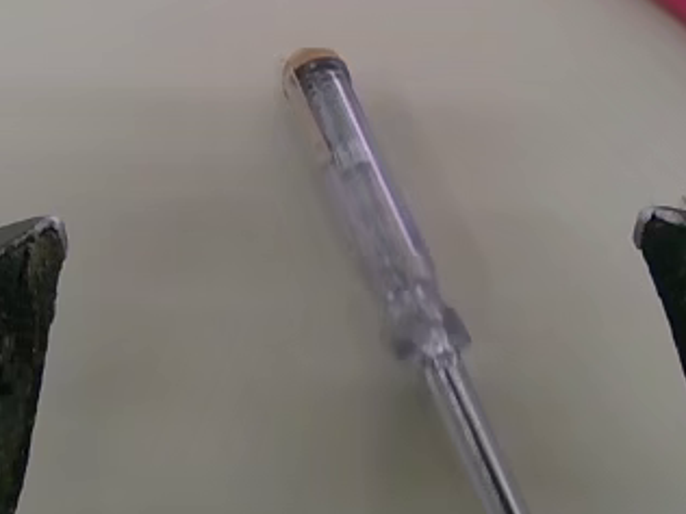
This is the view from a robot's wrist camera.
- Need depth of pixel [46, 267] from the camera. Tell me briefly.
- It's 94 millimetres away.
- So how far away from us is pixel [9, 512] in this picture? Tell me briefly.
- I'd say 81 millimetres.
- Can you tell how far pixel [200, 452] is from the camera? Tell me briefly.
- Looks like 118 millimetres.
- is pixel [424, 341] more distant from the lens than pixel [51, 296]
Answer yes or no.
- Yes.
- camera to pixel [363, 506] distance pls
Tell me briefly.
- 119 millimetres.
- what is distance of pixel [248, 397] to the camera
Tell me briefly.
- Roughly 128 millimetres.
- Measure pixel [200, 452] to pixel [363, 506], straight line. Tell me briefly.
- Just about 23 millimetres.
